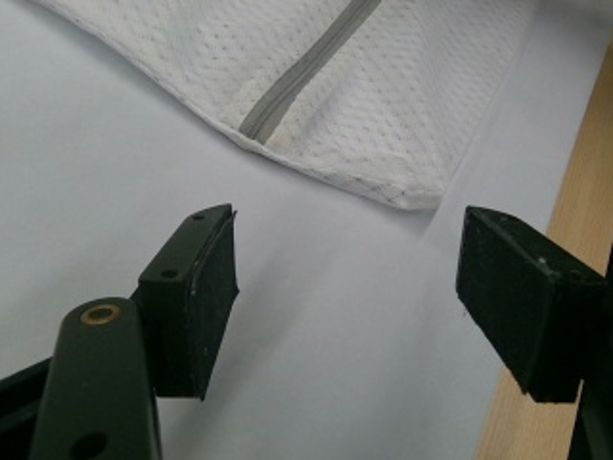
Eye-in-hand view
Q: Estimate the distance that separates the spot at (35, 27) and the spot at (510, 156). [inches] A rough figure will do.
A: Looks like 9 in.
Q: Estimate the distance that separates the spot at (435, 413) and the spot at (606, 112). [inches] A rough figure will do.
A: Looks like 10 in.
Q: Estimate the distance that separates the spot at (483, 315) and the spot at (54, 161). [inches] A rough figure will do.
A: Looks like 6 in.
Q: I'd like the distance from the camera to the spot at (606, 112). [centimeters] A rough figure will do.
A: Maybe 27 cm.
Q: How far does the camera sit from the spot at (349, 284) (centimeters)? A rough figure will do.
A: Maybe 15 cm.
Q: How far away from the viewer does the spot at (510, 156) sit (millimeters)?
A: Close to 206 mm.
